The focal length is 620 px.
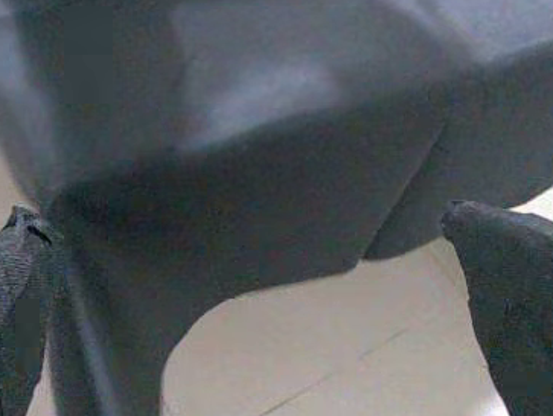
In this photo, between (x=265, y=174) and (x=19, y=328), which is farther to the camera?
(x=265, y=174)

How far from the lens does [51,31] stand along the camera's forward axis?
0.174 metres

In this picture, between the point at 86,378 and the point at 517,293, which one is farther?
the point at 86,378

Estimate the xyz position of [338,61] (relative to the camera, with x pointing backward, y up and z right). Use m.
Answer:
(-0.212, 0.050, 0.021)

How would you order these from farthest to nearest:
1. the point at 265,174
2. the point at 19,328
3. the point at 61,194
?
1. the point at 265,174
2. the point at 61,194
3. the point at 19,328

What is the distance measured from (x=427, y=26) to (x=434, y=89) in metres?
0.030

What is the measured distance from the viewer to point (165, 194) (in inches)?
6.88

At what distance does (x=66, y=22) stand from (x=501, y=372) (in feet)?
0.491

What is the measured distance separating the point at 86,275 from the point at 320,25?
0.119 meters

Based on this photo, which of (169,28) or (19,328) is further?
(169,28)

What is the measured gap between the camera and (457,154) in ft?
0.892

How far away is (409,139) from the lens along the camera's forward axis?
9.33 inches

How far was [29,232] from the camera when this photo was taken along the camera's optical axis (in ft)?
0.301

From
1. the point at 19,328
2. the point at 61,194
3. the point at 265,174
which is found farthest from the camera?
the point at 265,174

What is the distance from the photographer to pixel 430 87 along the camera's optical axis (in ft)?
0.741

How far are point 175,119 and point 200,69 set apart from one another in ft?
0.074

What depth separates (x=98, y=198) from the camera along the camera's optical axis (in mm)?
160

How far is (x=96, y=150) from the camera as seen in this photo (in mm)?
160

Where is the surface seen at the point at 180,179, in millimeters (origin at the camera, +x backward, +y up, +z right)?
(-174, 8, -27)

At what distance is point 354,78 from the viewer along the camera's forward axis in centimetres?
21.0

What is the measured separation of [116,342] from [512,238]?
13.1 centimetres

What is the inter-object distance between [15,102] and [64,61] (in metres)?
0.020

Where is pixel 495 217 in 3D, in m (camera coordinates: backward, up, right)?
(-0.097, -0.001, 0.033)
